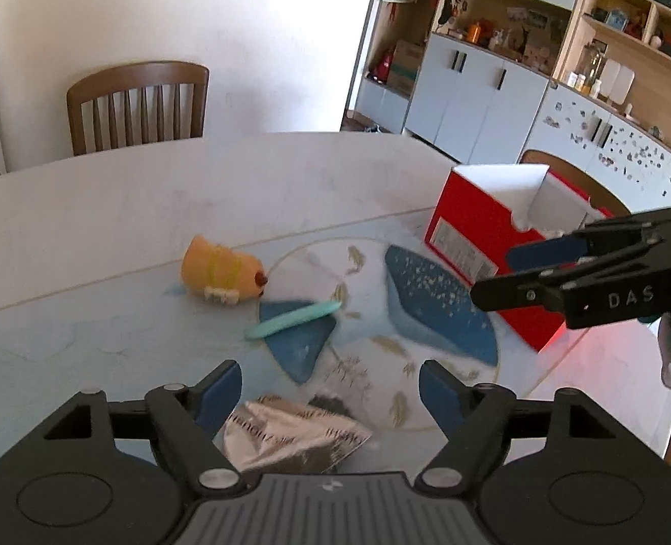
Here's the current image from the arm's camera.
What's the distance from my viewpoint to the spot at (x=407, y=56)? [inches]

about 100 inches

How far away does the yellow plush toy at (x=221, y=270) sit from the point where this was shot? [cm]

about 31 centimetres

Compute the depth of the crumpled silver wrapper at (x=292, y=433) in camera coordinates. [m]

about 0.21 metres

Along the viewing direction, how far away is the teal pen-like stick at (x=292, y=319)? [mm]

about 332 millimetres

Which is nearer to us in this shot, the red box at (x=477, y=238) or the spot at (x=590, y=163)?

the red box at (x=477, y=238)

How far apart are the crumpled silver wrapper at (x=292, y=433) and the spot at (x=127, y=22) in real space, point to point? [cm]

about 118 centimetres

